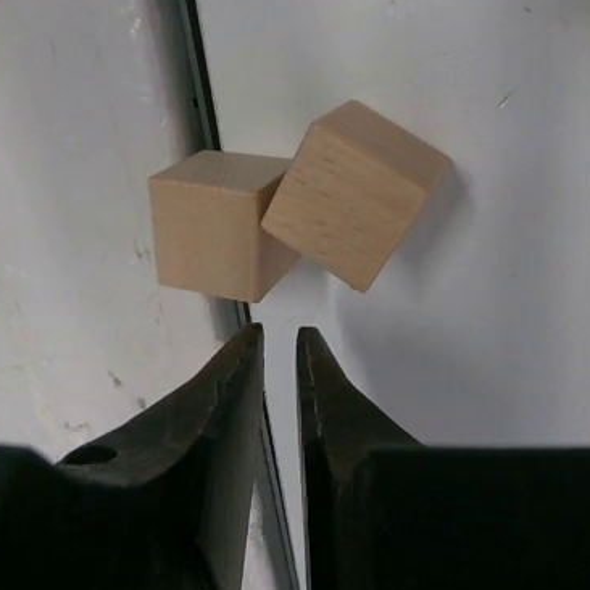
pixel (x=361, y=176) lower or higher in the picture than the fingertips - higher
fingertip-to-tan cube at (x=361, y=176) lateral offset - right by 0.7 inches
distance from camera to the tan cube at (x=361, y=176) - 5.3 inches
